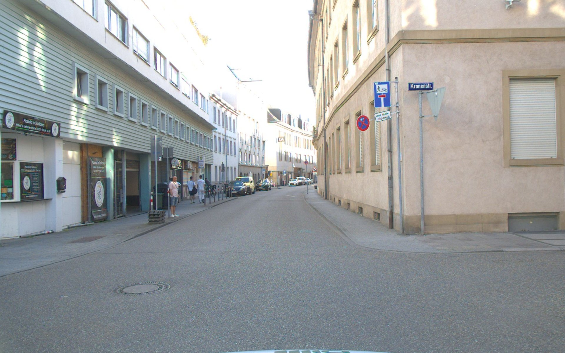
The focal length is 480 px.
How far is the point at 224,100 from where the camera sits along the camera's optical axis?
63798 millimetres

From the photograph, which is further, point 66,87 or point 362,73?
point 362,73

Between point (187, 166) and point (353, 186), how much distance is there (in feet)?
62.7

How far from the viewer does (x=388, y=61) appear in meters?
13.4

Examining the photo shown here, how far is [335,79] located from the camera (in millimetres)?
25100

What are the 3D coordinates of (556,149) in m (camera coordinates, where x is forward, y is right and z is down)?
(12.52, 7.08, -0.60)

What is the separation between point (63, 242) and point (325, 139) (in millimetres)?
23914

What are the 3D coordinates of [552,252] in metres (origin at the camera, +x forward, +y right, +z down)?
(9.14, 5.11, 1.45)

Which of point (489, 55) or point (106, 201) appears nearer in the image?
point (489, 55)

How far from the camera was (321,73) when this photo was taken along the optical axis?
36591 mm

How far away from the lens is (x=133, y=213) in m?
25.4

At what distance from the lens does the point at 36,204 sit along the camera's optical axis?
14719 millimetres

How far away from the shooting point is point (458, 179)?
40.3ft

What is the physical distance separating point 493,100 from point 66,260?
10.8 meters

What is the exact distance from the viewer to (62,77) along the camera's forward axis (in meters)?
15.5

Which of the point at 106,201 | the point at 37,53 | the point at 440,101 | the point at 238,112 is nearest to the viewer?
the point at 440,101

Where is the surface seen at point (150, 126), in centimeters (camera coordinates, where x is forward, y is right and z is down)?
(2535, -731, -240)

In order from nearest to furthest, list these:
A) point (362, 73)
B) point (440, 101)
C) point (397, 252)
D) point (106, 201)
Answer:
point (397, 252)
point (440, 101)
point (362, 73)
point (106, 201)

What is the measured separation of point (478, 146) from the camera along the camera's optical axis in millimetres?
12325

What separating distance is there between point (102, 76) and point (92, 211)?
5133 mm

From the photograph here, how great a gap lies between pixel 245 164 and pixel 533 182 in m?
56.7

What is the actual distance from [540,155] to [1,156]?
14.1 metres

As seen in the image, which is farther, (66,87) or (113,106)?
(113,106)
